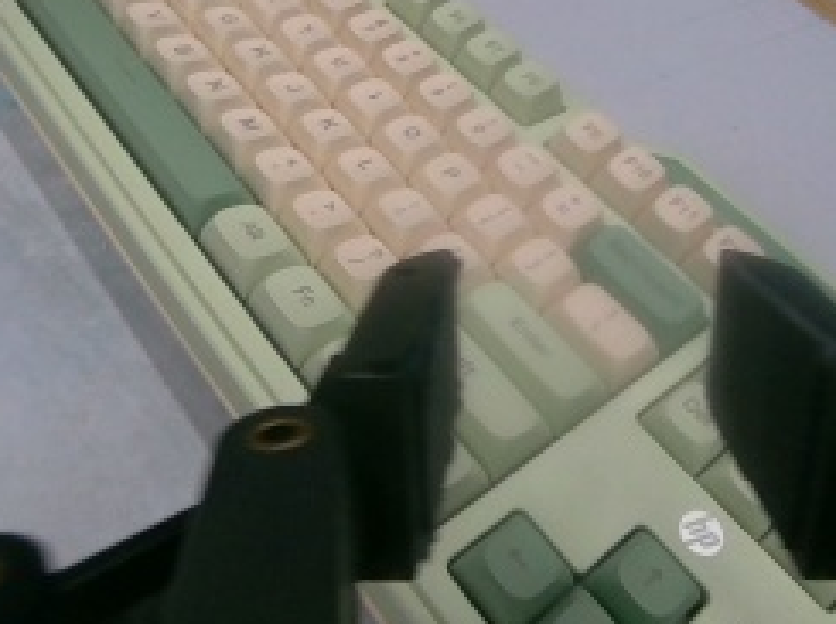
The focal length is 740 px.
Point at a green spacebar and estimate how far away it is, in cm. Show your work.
Location: (175, 155)
Edge pixels: (103, 112), (152, 75)
Size in pixels = √((152 - 103)² + (112 - 75)²) = 61 px
Real size ≈ 1.7 cm
Depth = focal length · real size / size in pixels = 740 · 1.7 / 61 = 20.6 cm
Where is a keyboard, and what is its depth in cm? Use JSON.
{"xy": [305, 127], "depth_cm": 20.6}
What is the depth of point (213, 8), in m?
0.23
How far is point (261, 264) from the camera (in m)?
0.17
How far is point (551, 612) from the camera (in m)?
0.14
